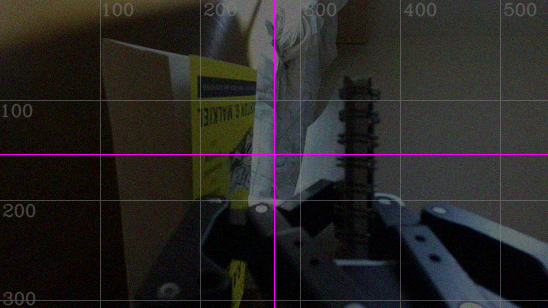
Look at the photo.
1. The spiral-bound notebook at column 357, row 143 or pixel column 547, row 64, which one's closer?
the spiral-bound notebook at column 357, row 143
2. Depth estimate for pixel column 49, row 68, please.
about 0.220 meters
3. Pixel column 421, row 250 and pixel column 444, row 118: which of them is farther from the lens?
pixel column 444, row 118
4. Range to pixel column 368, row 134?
about 0.125 meters
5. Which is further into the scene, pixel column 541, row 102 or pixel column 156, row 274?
pixel column 541, row 102
